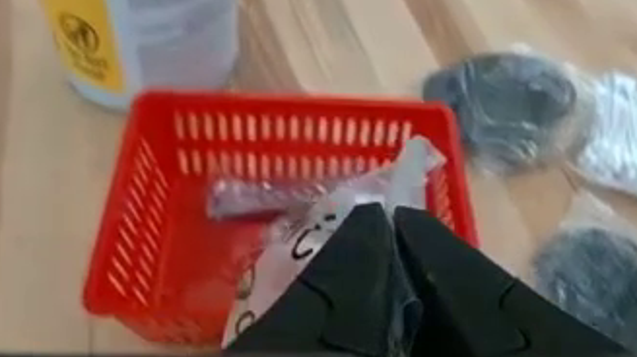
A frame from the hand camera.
### Which is closer to where the photo was taken from, the spot at pixel <432, 286> or the spot at pixel <591, 28>? Tell me briefly.
The spot at pixel <432, 286> is nearer the lens.

### Is the spot at pixel <199, 332> located more distant from the camera compared to the spot at pixel <100, 191>?
No

### whats closer to the camera the spot at pixel <65, 200> or the spot at pixel <587, 32>
Tell me briefly.
The spot at pixel <65, 200> is nearer.

### What's the depth to the spot at pixel <568, 152> in millimeters? Tell me briefly.
About 361 mm from the camera.

